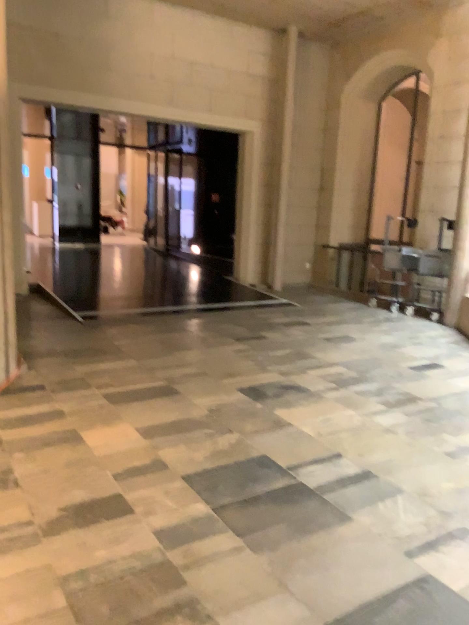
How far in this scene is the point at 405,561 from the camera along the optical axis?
2.30 m

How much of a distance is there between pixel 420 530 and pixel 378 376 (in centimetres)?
246

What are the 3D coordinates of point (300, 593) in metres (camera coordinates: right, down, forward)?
(0.26, 1.13, 2.07)

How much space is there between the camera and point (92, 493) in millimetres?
2721

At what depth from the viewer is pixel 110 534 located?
2.39 m

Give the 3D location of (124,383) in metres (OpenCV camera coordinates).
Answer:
(-0.94, 0.61, 4.37)

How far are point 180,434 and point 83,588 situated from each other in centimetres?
146

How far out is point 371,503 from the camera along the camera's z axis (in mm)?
2748

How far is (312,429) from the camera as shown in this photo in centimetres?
364

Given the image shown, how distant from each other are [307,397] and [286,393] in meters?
0.20

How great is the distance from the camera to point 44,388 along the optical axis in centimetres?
418

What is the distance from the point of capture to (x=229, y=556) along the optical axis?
7.45 feet

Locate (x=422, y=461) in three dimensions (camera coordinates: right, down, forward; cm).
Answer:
(117, 95, 324)

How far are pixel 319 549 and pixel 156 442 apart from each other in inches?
53.4

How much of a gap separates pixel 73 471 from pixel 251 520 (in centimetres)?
108

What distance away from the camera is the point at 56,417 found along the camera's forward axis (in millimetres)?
3652

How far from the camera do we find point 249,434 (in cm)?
352
